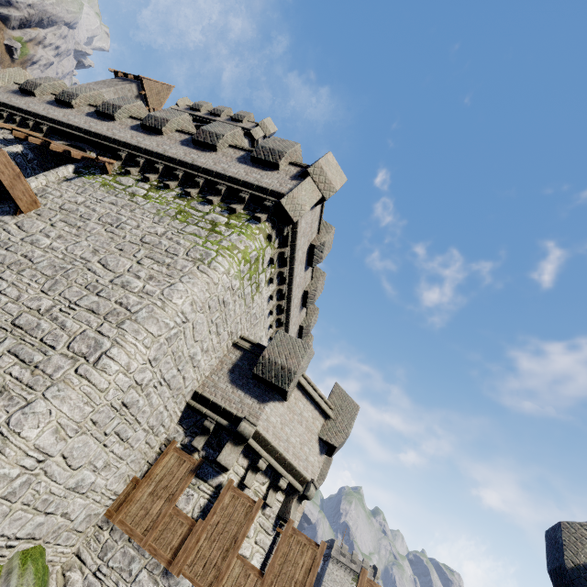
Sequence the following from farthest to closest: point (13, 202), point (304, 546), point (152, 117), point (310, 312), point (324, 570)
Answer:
point (324, 570)
point (310, 312)
point (152, 117)
point (13, 202)
point (304, 546)

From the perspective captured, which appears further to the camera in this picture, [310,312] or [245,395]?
[310,312]

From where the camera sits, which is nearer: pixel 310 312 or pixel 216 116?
pixel 310 312

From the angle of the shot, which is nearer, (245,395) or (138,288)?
(138,288)

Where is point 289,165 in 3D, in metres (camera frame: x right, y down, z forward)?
(-0.17, -5.19, 11.91)

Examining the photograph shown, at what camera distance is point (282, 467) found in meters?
9.45

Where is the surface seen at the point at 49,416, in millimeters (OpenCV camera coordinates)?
(-4453, 2256, 5367)

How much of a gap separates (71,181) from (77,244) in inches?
165

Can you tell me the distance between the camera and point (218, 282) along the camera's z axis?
8375 mm

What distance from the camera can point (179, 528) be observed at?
24.5 feet

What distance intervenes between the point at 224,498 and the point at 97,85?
35246mm

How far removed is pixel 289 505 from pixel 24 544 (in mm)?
6618

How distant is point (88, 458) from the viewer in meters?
6.25

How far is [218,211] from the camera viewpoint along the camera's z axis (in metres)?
10.2

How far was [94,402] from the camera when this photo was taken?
5898 mm

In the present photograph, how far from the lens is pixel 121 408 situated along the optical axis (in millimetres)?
6590

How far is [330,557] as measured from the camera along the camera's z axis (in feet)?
216

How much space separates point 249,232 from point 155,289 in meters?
3.46

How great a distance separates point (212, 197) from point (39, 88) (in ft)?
46.4

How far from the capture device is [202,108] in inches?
1153

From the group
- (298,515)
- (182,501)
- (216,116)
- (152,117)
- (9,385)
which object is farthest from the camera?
(216,116)

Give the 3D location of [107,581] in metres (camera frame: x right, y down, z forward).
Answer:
(-4.27, 6.64, 6.75)

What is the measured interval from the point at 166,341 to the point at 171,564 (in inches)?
208
